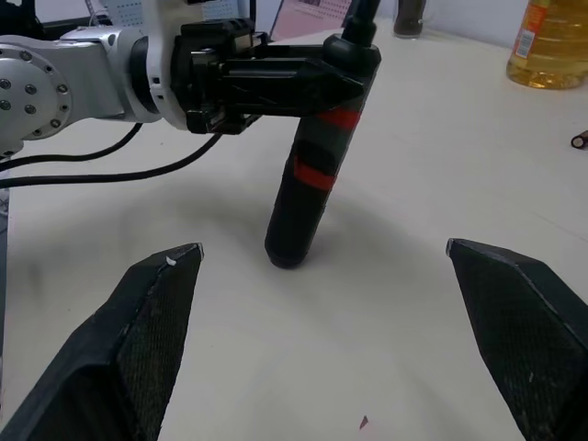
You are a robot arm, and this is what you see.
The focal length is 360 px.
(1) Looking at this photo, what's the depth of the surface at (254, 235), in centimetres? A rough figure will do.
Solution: Approximately 28 centimetres.
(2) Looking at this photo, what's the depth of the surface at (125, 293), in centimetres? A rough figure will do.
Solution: Approximately 7 centimetres.
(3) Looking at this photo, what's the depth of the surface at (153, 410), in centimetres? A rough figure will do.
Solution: Approximately 7 centimetres.
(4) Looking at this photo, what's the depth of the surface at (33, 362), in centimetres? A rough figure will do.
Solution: Approximately 22 centimetres.
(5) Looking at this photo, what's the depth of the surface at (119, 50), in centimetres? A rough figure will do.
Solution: Approximately 21 centimetres.
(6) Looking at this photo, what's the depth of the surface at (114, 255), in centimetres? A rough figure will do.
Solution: Approximately 28 centimetres.
